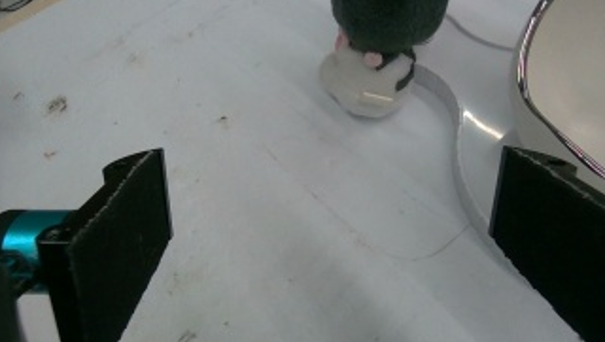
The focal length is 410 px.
Input: How far away from the viewer does pixel x=424, y=161 sit?
Output: 239 millimeters
Input: As seen in the photo, which lies farther from the camera: pixel x=155, y=276 or pixel x=498, y=327?
Output: pixel x=155, y=276
Input: closer to camera: the thin shiny strip at x=454, y=131 or pixel x=150, y=33?
Output: the thin shiny strip at x=454, y=131
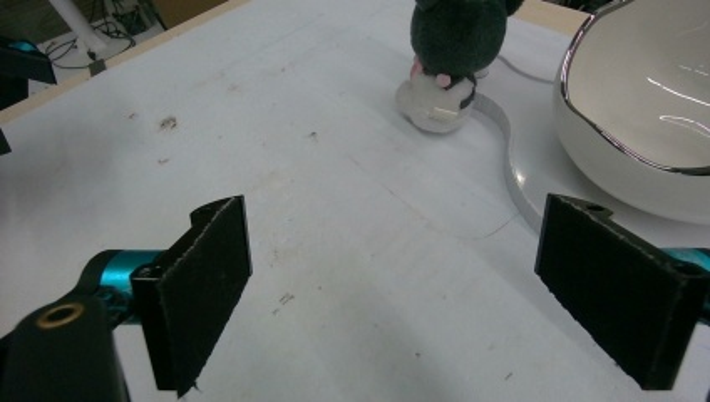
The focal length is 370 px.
Input: How far away from the viewer does the toy at x=456, y=51 sit?
Output: 225 millimeters
Input: As seen in the photo, which lies farther from the camera: pixel x=456, y=134 or pixel x=141, y=81?
Output: pixel x=141, y=81
Input: closer to camera: pixel x=389, y=149 or pixel x=292, y=253?
Output: pixel x=292, y=253
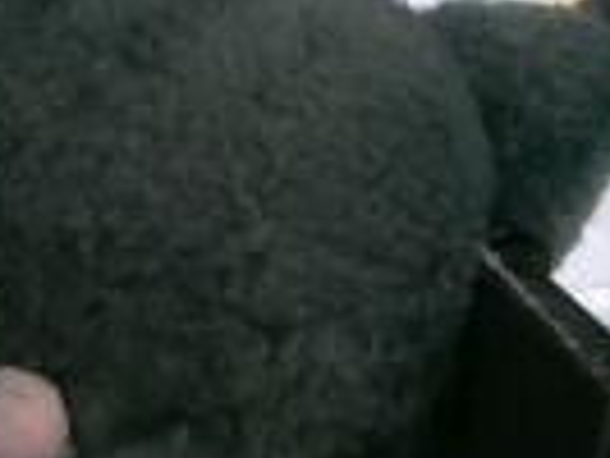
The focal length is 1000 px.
Input: How far away from the viewer does pixel x=176, y=89 sit?
Output: 71 millimeters
